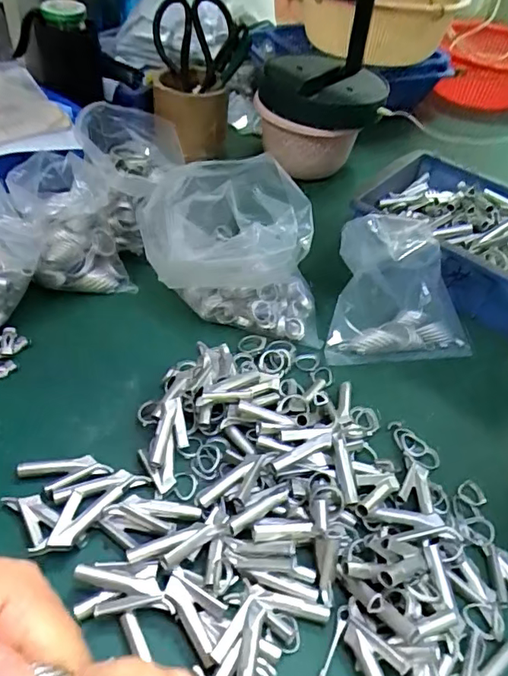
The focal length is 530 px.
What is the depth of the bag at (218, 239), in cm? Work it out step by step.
Endpoints: (263, 153), (263, 334)
Real size ≈ 17.2 cm
Size in the image = 334 − 153 = 181 px
Depth = focal length × real size / size in the image = 530 × 17.2 / 181 = 50.4 cm
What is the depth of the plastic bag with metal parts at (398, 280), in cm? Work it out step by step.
Endpoints: (395, 215), (395, 361)
Real size ≈ 13.3 cm
Size in the image = 361 − 215 = 146 px
Depth = focal length × real size / size in the image = 530 × 13.3 / 146 = 48.3 cm
